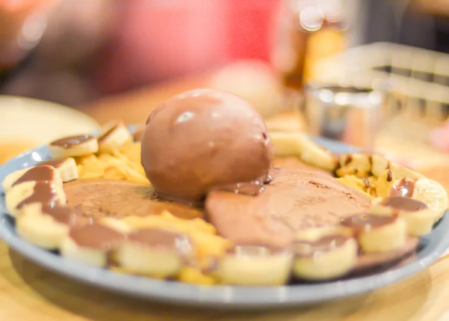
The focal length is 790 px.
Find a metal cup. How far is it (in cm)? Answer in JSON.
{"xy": [344, 113], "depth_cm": 57.8}
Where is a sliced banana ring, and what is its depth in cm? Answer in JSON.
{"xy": [254, 266], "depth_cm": 31.2}
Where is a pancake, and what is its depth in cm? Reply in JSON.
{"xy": [295, 214], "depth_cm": 36.4}
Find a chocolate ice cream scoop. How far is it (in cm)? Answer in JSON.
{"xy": [204, 144], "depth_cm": 37.4}
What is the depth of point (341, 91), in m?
0.603
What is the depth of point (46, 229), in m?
0.336
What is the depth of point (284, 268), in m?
0.316
